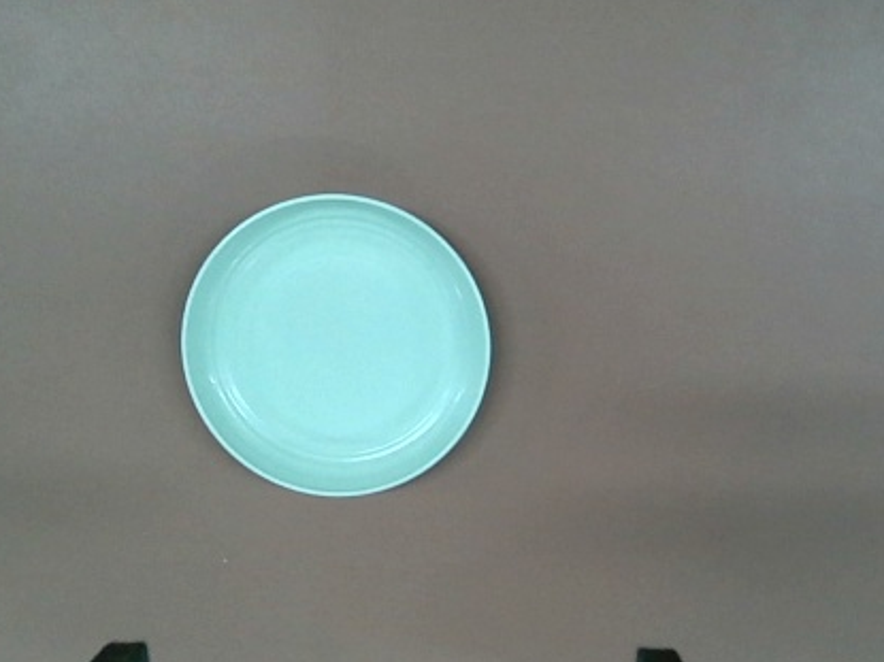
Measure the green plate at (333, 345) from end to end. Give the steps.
Actual size ~ 20.1 cm
Edges: (182, 345), (490, 345)
Apparent size = 490 - 182 = 308 px
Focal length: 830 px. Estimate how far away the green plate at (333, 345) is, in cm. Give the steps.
Depth = focal length * actual size / apparent size = 830 * 20.1 / 308 = 54.2 cm
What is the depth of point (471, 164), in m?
0.535
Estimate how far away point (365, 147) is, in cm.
53.3
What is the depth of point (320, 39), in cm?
51.8
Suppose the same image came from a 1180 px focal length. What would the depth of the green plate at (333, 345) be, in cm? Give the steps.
Depth = focal length * actual size / apparent size = 1180 * 20.1 / 308 = 77.0 cm
